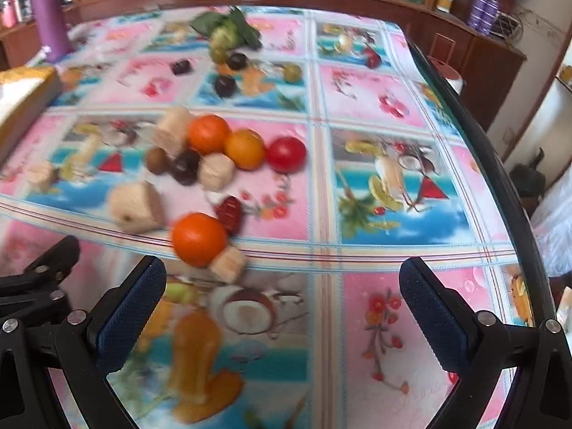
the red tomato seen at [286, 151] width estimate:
3.1 centimetres
